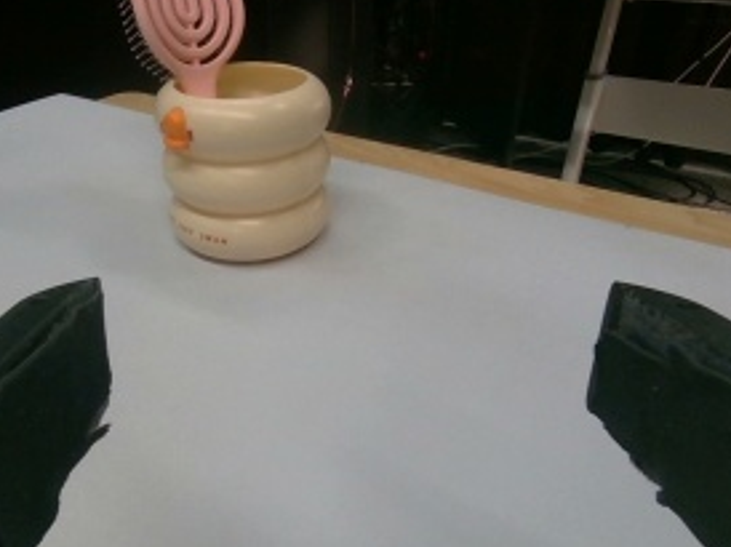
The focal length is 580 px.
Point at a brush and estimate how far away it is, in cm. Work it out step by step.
Pixel: (182, 20)
Opposite edges: (140, 29), (241, 29)
Size in pixels = 241 − 140 = 101 px
Actual size ≈ 5.7 cm
Depth = focal length × actual size ÷ size in pixels = 580 × 5.7 ÷ 101 = 32.7 cm
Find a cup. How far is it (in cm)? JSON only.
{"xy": [244, 161], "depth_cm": 31.3}
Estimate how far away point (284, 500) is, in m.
0.217
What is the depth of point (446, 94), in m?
2.143
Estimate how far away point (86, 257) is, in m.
0.367
